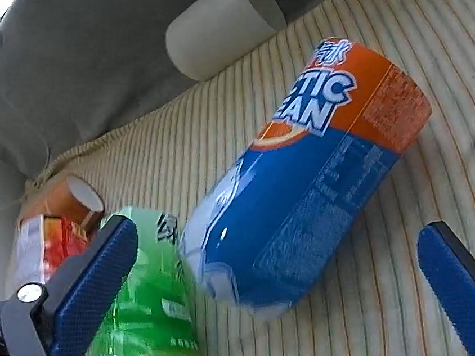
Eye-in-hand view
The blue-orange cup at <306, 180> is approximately 2.2 in in width.
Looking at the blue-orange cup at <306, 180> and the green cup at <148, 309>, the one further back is the green cup.
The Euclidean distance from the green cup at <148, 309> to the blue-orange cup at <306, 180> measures 4.6 in.
